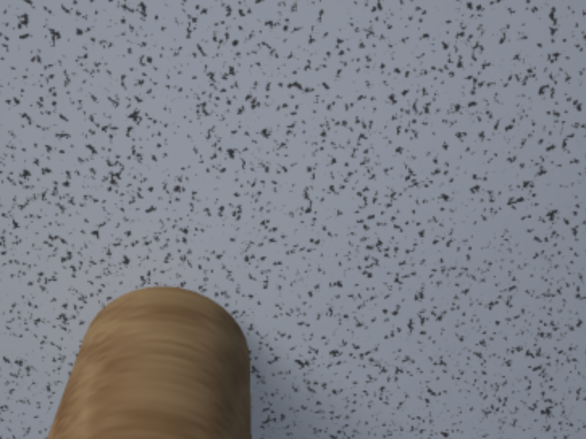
**Question:** How far does the surface at <221, 263> lie from the point of view of this shot, in centimeters? Number only.
**Answer:** 13.3

**Question:** Please determine how far apart the surface at <441, 386> and the surface at <36, 207> are. (Unit: centimeters) Number only.
**Answer:** 7.9

**Question:** Depth check: which is nearer the camera, the surface at <349, 409> or the surface at <352, 7>?
**Answer:** surface at <352, 7>

**Question:** depth from camera for the surface at <499, 430>
(Unit: centimeters) Number only.
**Answer:** 14.9

**Question:** distance from camera to the surface at <517, 384>, in centimeters? Number only.
**Answer:** 14.6

